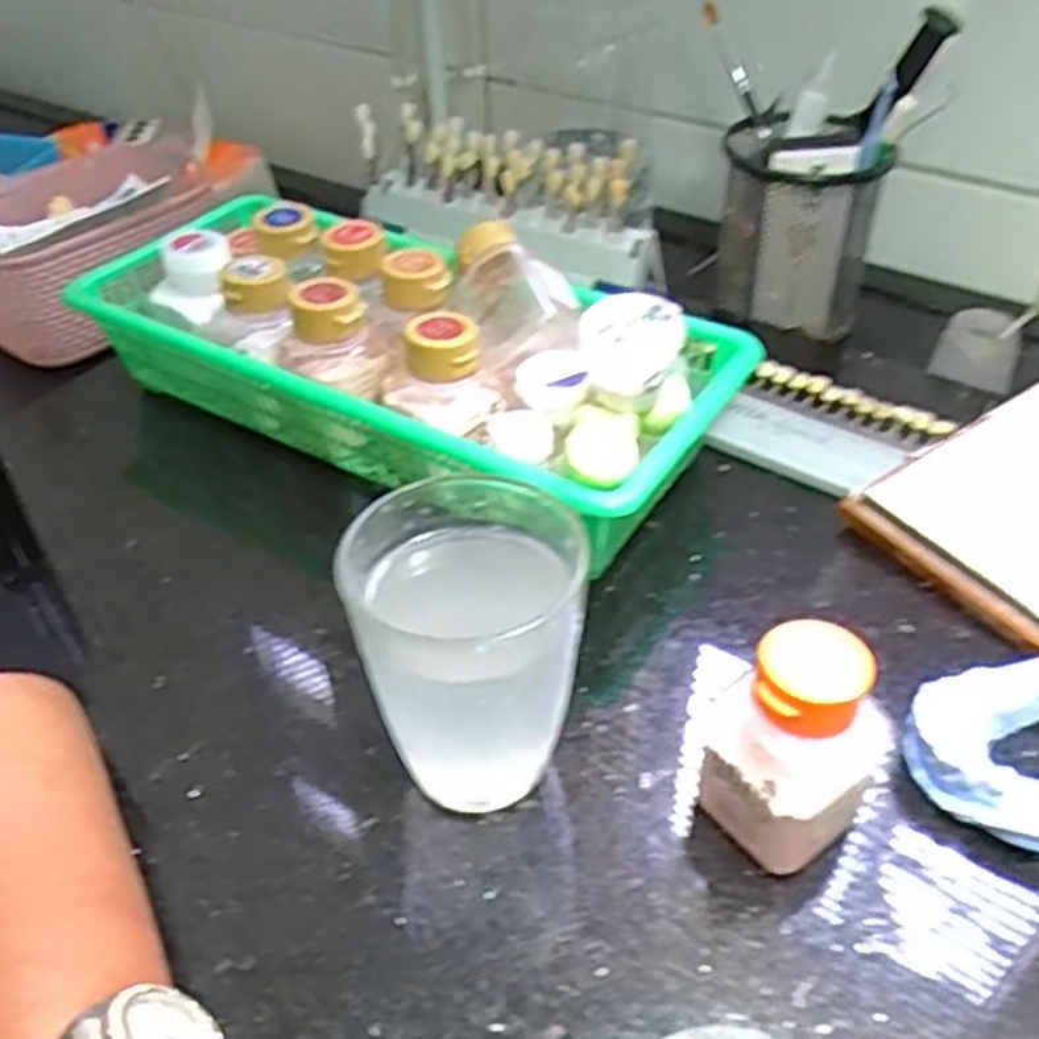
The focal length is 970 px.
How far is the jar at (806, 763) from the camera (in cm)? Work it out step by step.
Endpoints: (864, 640), (732, 839)
Physical size ~ 6.8 cm
Size in the image = sqrt((864 - 732)**2 + (839 - 640)**2) = 239 px
Distance = focal length * physical size / size in the image = 970 * 6.8 / 239 = 27.6 cm
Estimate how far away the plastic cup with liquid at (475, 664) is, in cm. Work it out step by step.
Endpoints: (460, 473), (460, 813)
Physical size ~ 10.4 cm
Size in the image = 813 - 473 = 340 px
Distance = focal length * physical size / size in the image = 970 * 10.4 / 340 = 29.7 cm
